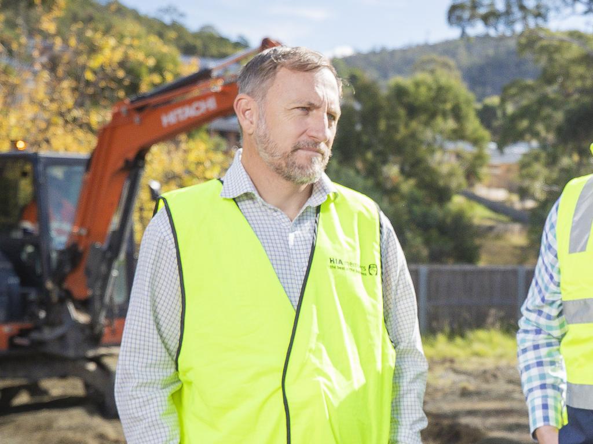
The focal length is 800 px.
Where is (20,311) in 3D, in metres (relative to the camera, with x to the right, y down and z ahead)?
(-2.73, 0.89, 7.96)

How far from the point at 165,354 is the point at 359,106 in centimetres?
2800

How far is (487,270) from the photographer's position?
1681 centimetres

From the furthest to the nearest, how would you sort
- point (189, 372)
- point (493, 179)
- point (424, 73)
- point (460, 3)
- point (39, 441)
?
point (493, 179)
point (424, 73)
point (460, 3)
point (39, 441)
point (189, 372)

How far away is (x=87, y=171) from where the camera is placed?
768cm

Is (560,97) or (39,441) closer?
(39,441)

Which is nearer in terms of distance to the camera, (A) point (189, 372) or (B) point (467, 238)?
(A) point (189, 372)

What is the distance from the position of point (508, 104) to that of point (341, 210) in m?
27.8

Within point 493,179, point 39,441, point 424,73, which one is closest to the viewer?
point 39,441

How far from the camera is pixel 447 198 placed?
29.2m

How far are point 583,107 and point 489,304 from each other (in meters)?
9.18

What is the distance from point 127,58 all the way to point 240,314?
46.8 feet

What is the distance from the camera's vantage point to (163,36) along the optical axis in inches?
2103

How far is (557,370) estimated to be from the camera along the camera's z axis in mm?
2420

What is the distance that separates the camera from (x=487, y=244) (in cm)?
3200

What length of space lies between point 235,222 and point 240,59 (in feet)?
15.6

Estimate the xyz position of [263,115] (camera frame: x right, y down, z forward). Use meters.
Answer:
(-0.09, -0.30, 2.29)

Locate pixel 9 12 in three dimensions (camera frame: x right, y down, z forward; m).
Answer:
(-7.15, -5.23, 20.03)

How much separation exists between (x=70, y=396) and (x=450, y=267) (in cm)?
972

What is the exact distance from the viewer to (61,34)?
2080 centimetres

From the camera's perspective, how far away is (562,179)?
24.5 meters

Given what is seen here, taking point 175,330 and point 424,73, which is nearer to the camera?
point 175,330

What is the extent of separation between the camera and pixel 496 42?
90.4 ft
